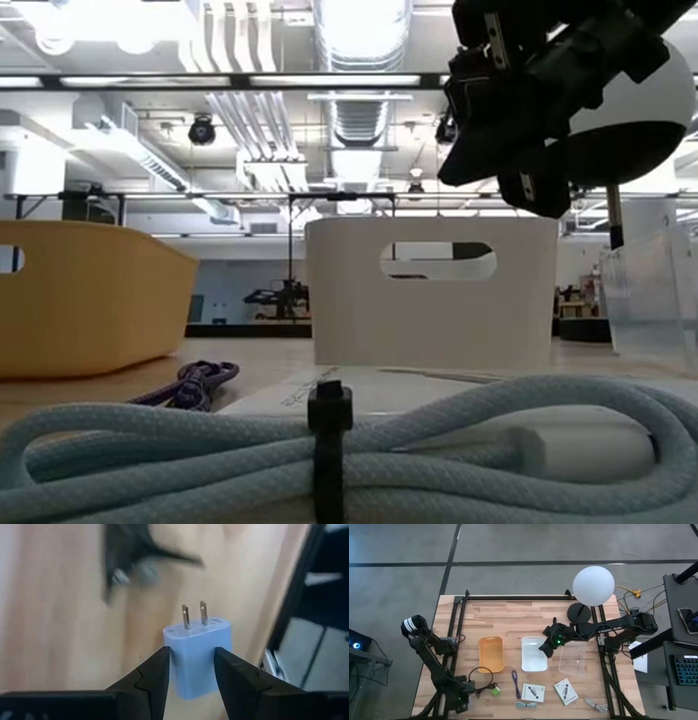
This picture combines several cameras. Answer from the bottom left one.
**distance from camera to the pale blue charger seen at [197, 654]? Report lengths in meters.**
Its depth is about 0.096 meters.

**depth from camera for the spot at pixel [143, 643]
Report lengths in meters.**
The camera is 0.091 meters from the spot at pixel [143, 643].

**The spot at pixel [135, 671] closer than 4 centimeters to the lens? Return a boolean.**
False

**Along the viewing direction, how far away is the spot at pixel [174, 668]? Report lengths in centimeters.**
About 10.0 centimeters from the camera.

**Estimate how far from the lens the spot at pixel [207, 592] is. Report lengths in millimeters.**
It's 91 millimeters away.

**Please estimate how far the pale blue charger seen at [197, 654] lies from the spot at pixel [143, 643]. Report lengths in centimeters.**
approx 3.0 centimeters

